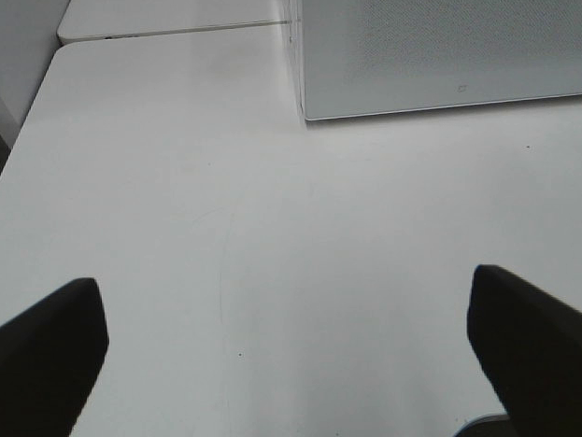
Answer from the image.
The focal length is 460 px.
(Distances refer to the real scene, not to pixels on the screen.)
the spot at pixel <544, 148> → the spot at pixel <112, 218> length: 464 mm
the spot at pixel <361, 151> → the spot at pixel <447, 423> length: 283 mm
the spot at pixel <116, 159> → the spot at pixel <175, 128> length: 78 mm
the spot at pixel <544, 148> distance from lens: 501 mm
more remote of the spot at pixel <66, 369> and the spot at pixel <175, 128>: the spot at pixel <175, 128>
